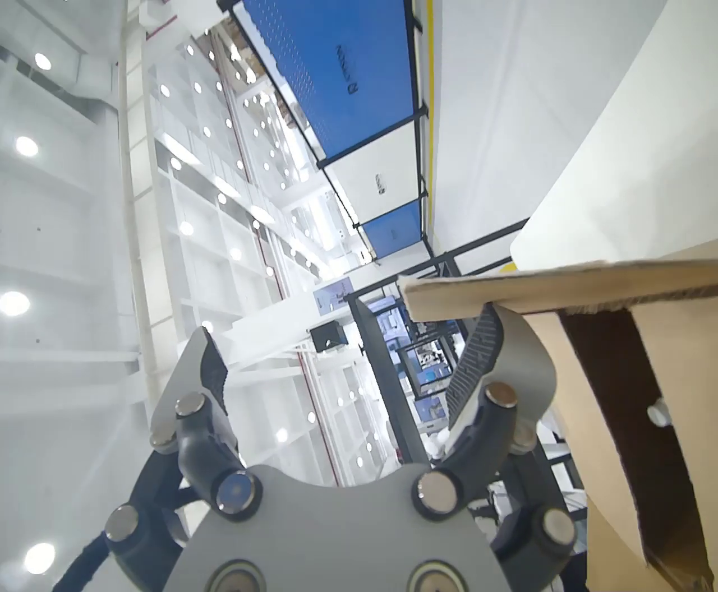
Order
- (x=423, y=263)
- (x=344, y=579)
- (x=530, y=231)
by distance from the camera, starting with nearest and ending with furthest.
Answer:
(x=344, y=579)
(x=530, y=231)
(x=423, y=263)

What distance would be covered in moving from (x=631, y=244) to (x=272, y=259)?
17.410 feet

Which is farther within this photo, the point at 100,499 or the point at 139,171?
the point at 139,171

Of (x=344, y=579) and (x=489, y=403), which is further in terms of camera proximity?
(x=489, y=403)

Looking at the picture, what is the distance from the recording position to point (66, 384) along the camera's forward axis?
233.4 centimetres

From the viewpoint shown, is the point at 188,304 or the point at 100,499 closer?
the point at 100,499

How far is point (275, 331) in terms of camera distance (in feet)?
11.699

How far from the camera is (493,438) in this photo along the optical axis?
6.2 cm

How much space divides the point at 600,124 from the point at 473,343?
0.342 metres

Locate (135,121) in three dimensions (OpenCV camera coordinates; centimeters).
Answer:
(-288.6, -231.0, 339.5)

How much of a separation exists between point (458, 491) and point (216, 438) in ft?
0.195

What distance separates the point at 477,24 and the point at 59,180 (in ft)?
14.116

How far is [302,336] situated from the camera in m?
3.529

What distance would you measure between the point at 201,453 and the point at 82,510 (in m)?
3.477

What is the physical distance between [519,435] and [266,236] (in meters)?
5.579

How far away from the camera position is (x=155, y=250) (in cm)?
318.0

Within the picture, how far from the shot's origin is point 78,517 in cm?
200.3

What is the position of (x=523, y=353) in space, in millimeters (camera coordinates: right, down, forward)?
(51, 18, 79)

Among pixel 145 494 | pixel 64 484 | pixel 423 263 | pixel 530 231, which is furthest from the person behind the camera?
pixel 64 484

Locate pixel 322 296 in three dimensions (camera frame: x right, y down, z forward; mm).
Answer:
(-376, 54, 3516)

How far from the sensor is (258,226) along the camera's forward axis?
205.74 inches

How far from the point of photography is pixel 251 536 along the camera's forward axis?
50mm

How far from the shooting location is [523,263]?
0.586 metres
